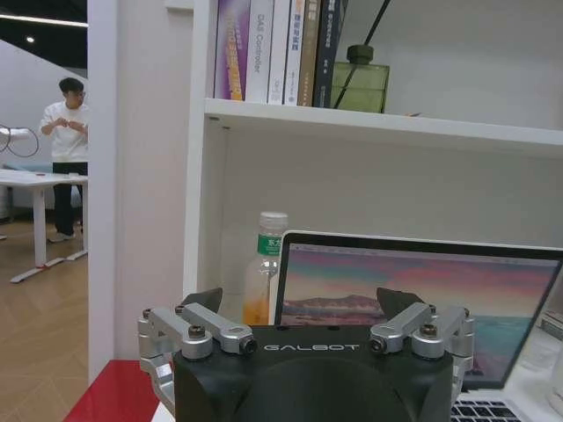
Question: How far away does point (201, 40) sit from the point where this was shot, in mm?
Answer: Roughly 408 mm

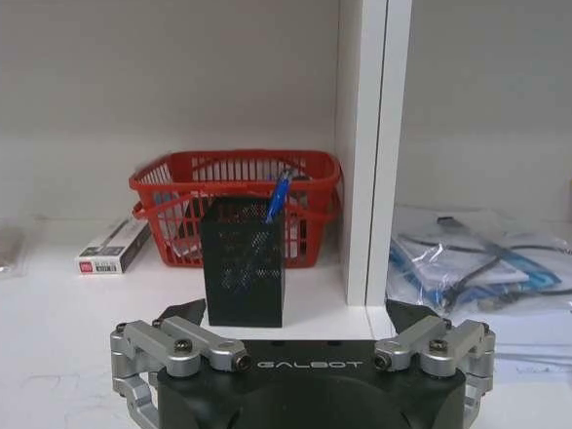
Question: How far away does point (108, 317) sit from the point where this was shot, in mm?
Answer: Roughly 387 mm

